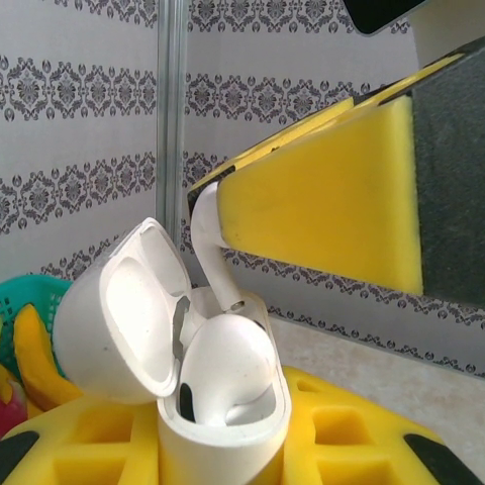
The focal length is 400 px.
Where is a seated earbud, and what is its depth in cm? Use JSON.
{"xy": [228, 369], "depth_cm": 6.0}
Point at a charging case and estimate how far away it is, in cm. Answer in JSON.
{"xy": [125, 290], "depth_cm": 6.4}
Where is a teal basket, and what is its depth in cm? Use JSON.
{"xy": [6, 298], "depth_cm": 49.3}
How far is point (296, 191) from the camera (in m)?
0.075
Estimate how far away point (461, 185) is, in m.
0.068
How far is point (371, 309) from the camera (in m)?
0.668
